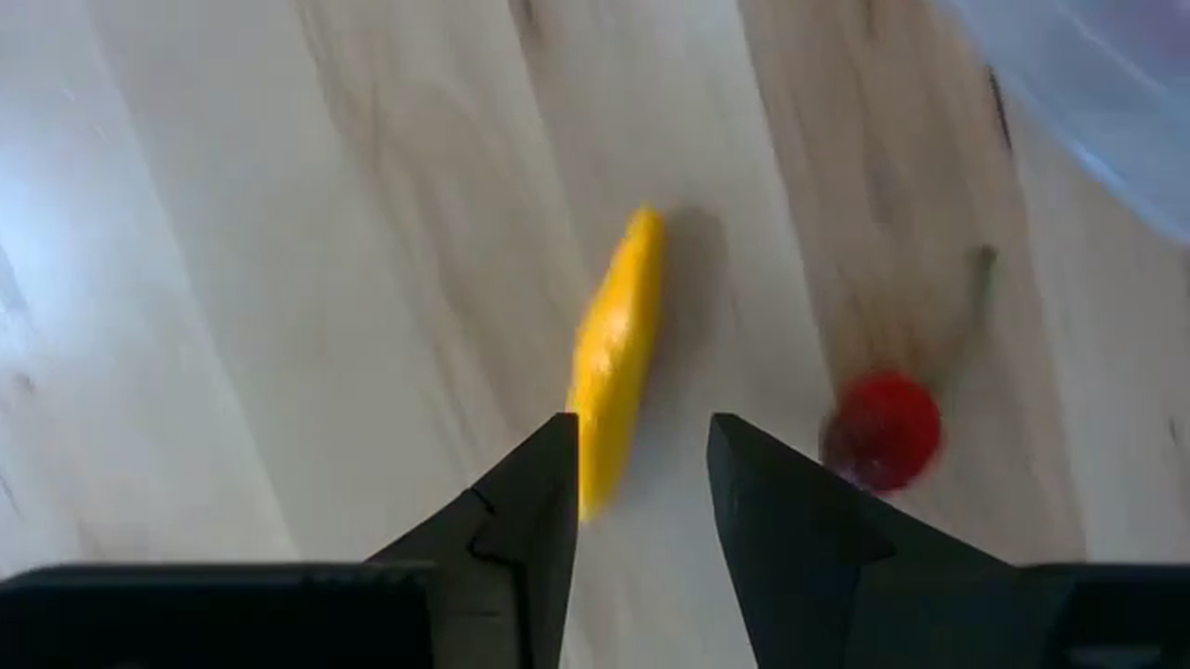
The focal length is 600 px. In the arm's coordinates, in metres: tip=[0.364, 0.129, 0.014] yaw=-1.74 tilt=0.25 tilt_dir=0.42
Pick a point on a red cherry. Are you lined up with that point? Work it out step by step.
Red cherry: pixel (882, 433)
Where the gripper would land: (661, 410)
Offset right in the picture ≈ 0.045 m
Offset up in the picture ≈ -0.001 m
Picture right, in the arm's axes = (cos(yaw), sin(yaw)) = (cos(-1.74), sin(-1.74)) = (-0.168, -0.986)
Picture up, in the arm's axes = (-sin(yaw), cos(yaw)) = (0.986, -0.168)
Move = offset right × picture right + offset up × picture up = 0.045 × (-0.168, -0.986) + (-0.001) × (0.986, -0.168) = (-0.009, -0.044) m
New position = tip + move = (0.364, 0.129) + (-0.009, -0.044) = (0.355, 0.085) m
Distance to move = √((-0.009)² + (-0.044)²) = 0.045 m
Lined up (within 0.02 m)? 0.045 ≥ 0.02, so no
